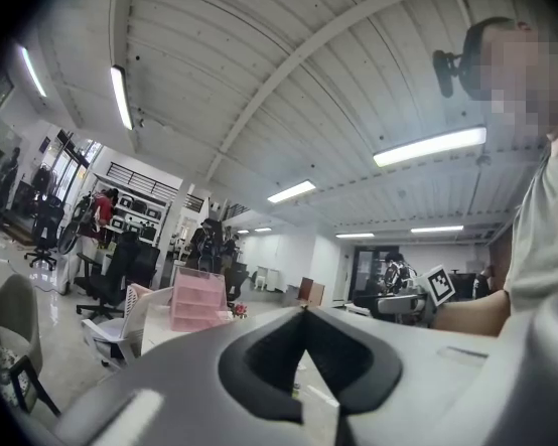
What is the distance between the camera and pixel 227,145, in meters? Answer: 2.237 m
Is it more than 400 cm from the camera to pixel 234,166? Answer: No
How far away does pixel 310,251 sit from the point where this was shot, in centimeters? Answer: 448.2 cm
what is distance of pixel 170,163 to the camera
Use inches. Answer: 129.9 in
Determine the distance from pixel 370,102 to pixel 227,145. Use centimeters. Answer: 202.0 cm
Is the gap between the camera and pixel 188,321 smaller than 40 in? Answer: Yes
